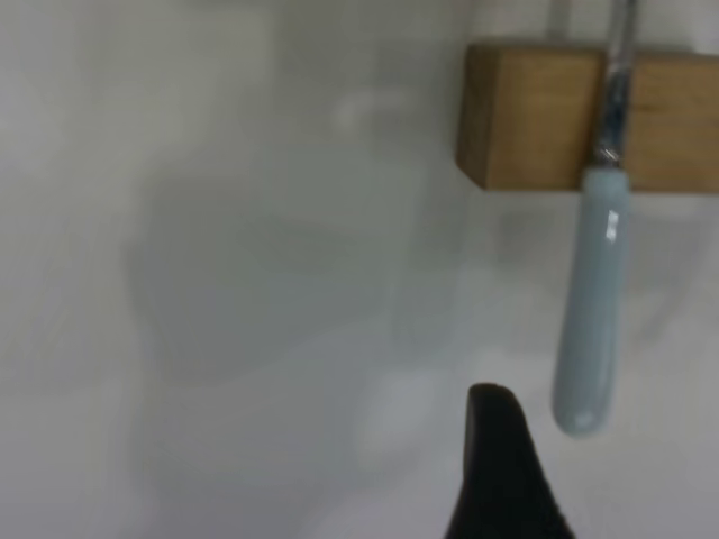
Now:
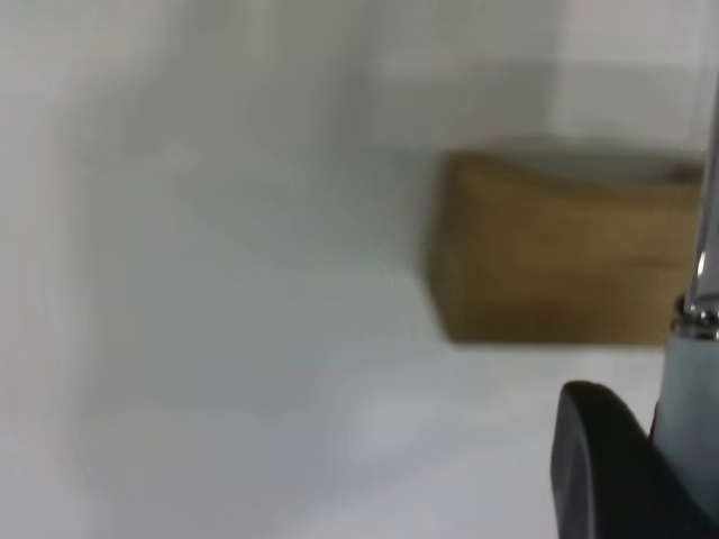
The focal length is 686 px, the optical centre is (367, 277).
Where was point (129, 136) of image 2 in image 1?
[220, 47]
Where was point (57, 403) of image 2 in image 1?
[154, 284]
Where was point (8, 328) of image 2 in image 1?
[118, 214]
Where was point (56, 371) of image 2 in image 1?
[155, 254]
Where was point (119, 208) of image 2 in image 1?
[210, 109]
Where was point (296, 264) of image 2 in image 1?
[350, 159]
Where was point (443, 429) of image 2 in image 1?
[475, 315]
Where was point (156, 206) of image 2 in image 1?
[239, 107]
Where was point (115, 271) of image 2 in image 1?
[205, 164]
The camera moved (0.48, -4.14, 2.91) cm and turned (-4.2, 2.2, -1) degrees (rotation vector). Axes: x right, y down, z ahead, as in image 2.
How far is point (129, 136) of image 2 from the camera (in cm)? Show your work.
In image 1: (220, 47)
Lens distortion: small
Corrected for the turn = (220, 47) rotated by (4.2, -2.2, 1) degrees = (192, -16)
Disparity in y = -16 - 136 = -152 px
Pixels from centre = -16 - 277 = -293 px
Depth = (focal length * move down - pixels from centre * move ahead) / disparity = (686 * (-4.14) - (-293) * 2.91) / (-152) = (-2840.04 - (-852.63)) / (-152) = -1987.41 / (-152) = 13.1 cm
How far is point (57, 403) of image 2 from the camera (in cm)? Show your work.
In image 1: (154, 284)
Lens distortion: small
Corrected for the turn = (154, 284) rotated by (4.2, -2.2, 1) degrees = (125, 229)
Disparity in y = 229 - 403 = -174 px
Pixels from centre = 229 - 277 = -48 px
Depth = (focal length * move down - pixels from centre * move ahead) / disparity = (686 * (-4.14) - (-48) * 2.91) / (-174) = (-2840.04 - (-139.68)) / (-174) = -2700.36 / (-174) = 15.5 cm
